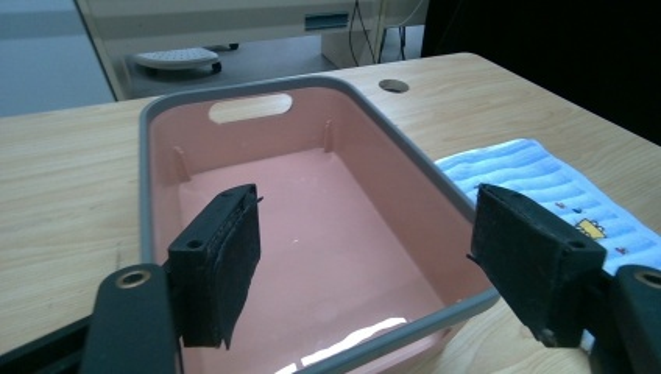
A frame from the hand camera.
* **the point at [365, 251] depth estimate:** 29 cm
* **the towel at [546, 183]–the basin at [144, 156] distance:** 38 cm
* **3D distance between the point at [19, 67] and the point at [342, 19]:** 119 cm
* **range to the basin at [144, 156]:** 23 cm
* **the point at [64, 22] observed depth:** 107 cm
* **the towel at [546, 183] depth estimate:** 36 cm
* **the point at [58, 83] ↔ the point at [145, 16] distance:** 38 cm
